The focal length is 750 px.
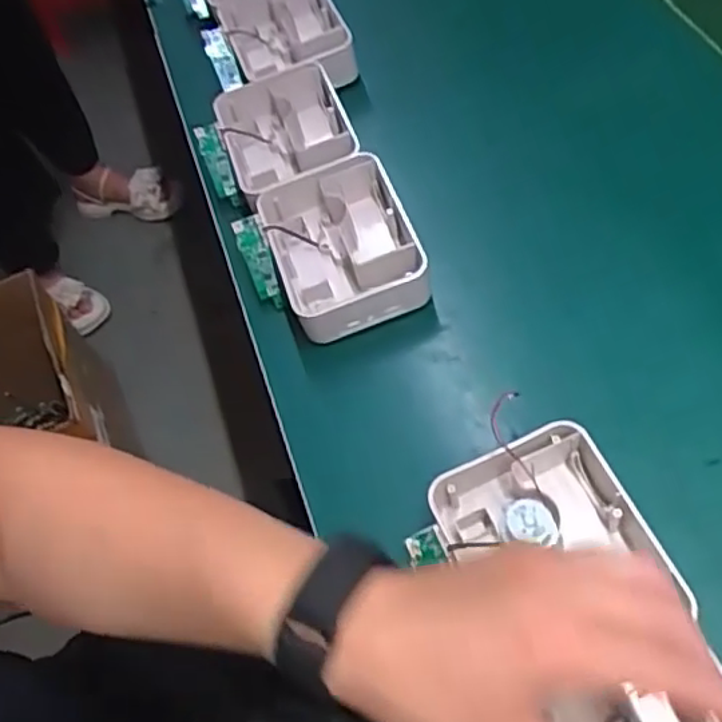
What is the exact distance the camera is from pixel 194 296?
5.407 feet

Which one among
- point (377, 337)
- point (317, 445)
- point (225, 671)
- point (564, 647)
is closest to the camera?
point (564, 647)

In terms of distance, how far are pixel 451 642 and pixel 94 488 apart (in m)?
0.192

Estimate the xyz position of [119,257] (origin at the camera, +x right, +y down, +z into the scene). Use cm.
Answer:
(-52.7, -22.6, 164.2)

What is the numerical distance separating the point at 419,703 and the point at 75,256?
155.2 cm

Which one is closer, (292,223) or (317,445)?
(292,223)

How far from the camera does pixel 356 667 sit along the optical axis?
28.6cm

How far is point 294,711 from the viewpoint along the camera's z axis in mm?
321

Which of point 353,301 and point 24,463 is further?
point 353,301

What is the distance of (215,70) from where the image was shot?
689mm

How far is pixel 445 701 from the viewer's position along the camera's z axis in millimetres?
276

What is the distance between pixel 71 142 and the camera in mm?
1580

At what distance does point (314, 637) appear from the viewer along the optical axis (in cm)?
29.7

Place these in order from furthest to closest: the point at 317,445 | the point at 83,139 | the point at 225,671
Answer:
the point at 83,139 > the point at 317,445 > the point at 225,671

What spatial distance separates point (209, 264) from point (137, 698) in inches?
49.02

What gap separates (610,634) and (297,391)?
36.9 centimetres

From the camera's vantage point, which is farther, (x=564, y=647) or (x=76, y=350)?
(x=76, y=350)

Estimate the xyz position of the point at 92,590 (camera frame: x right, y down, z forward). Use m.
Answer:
(-0.130, 0.112, 0.366)

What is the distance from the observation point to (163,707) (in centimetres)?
46.6

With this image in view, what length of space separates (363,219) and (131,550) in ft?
1.134

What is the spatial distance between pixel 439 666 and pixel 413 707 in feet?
0.064

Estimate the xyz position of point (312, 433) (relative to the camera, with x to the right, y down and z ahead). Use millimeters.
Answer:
(-41, 61, 625)

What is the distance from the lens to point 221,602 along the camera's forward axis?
1.139 ft
